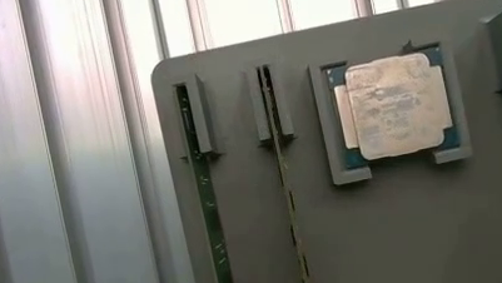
Vertical direction in the photo, the parts tray at (413, 257) to the ram: up.
Moving the ram over to the processor requires a horizontal shift in the frame to the right.
The horizontal direction the ram must move in the image to reach the parts tray at (413, 257) is right.
Vertical direction of the processor from the ram in the frame: up
